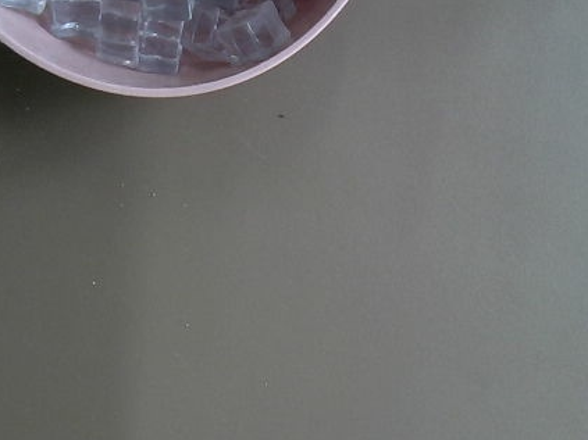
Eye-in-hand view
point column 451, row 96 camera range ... 38 centimetres.
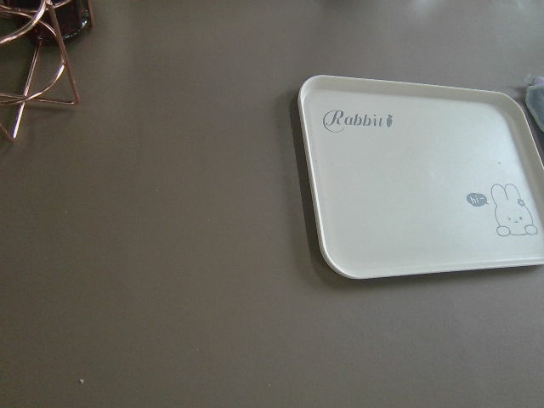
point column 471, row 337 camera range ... 38 centimetres.
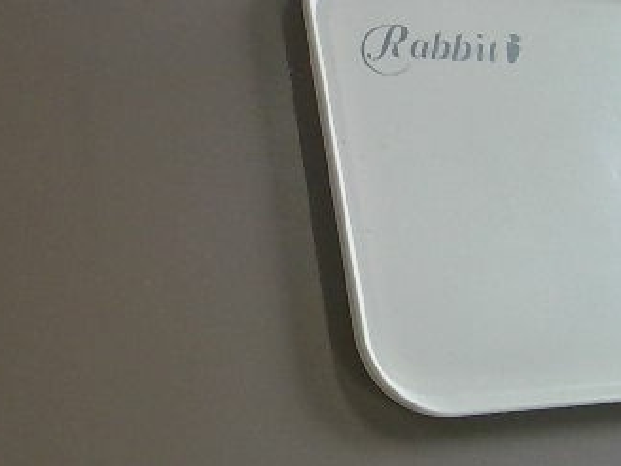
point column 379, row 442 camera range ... 35 centimetres.
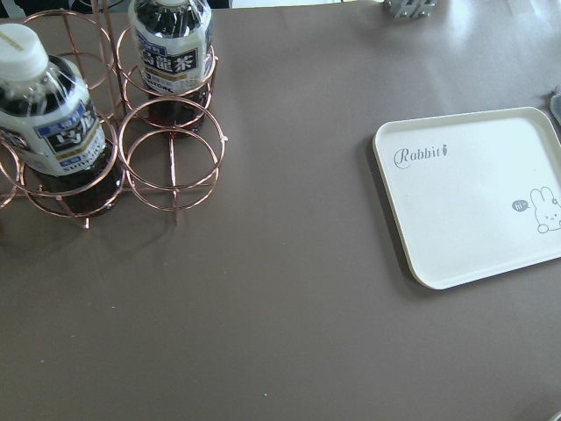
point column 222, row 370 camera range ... 41 centimetres.
